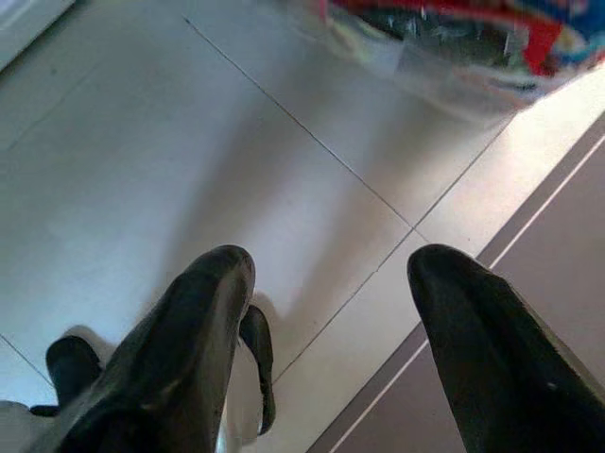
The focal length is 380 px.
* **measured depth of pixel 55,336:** 62.3 cm
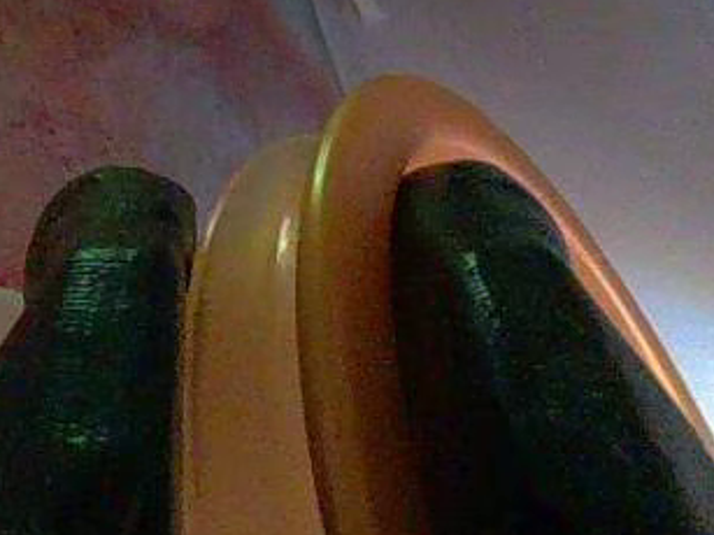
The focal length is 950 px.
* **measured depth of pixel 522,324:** 7.0 cm
